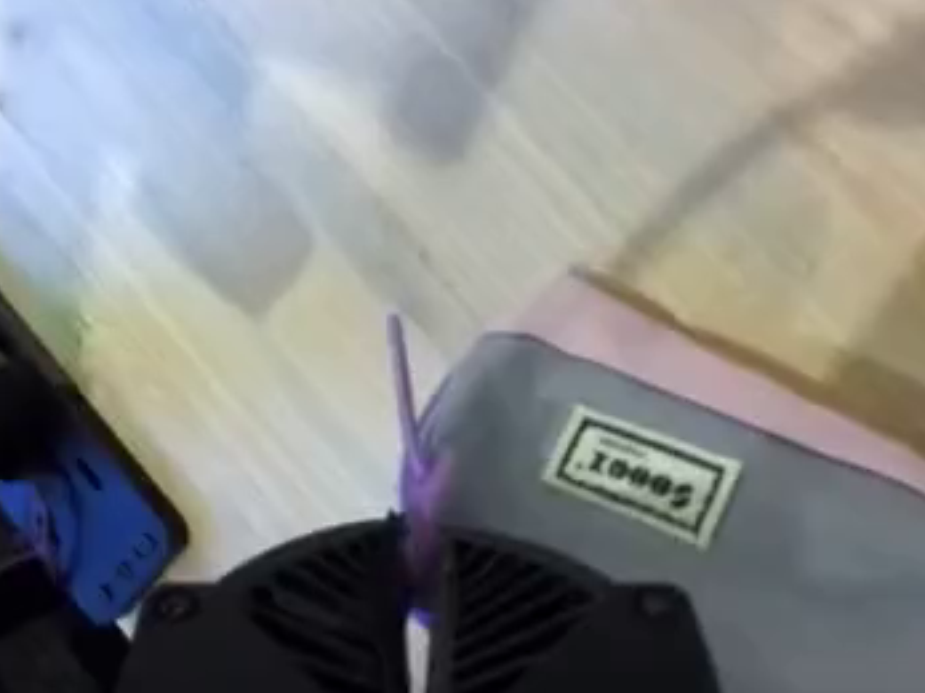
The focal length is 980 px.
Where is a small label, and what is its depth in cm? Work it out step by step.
Pixel: (625, 467)
Endpoints: (561, 438), (726, 507)
Size in the image = √((726 - 561)² + (507 - 438)²) = 179 px
Physical size ≈ 4.0 cm
Depth = focal length × physical size / size in the image = 980 × 4.0 / 179 = 21.9 cm
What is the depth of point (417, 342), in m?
0.299
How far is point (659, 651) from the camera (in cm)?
13.7
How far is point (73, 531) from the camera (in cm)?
39.7
